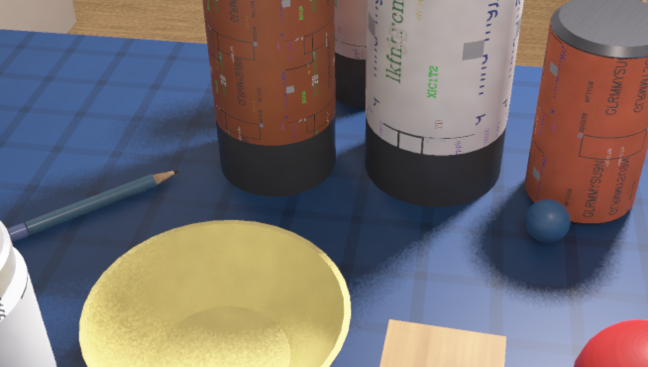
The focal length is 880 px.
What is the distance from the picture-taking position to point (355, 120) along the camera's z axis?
61.8 centimetres

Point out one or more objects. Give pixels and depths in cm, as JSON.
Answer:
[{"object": "bowl", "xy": [216, 316], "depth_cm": 47.2}, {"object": "can", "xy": [597, 104], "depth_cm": 47.3}]

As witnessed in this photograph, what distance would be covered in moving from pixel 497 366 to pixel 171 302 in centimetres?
18.0

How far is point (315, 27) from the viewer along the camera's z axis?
493 millimetres

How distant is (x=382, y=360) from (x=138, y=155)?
0.27m

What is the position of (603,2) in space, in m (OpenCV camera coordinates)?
(0.156, -0.101, 0.491)

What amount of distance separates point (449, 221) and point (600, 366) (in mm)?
168

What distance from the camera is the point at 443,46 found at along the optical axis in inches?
18.66

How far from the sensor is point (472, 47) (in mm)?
475

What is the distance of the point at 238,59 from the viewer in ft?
1.63

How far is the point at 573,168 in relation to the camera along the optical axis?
1.649ft

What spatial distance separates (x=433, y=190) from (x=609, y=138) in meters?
0.11

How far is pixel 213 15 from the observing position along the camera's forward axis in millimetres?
491

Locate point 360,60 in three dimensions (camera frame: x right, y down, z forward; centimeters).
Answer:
(2.5, -8.5, 60.6)

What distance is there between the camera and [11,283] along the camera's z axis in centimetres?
36.3
